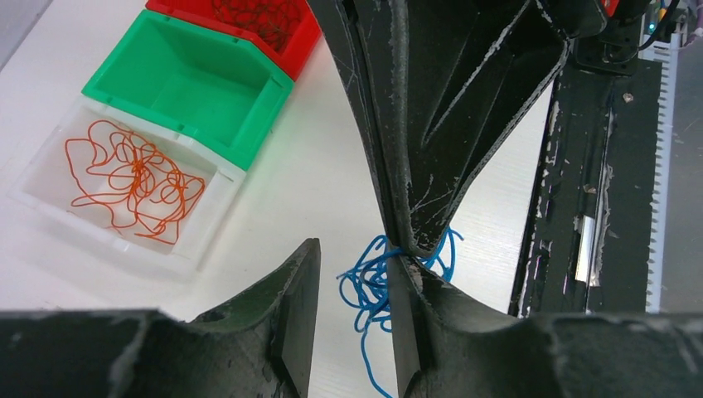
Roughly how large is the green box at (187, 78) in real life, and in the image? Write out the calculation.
Actual span ≈ 18.6 cm
Opposite edges: (116, 45), (275, 119)
Span in the image = √((275 - 116)² + (119 - 45)²) = 175 px
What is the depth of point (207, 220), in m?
0.363
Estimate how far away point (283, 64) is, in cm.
40.3
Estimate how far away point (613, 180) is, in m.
0.384
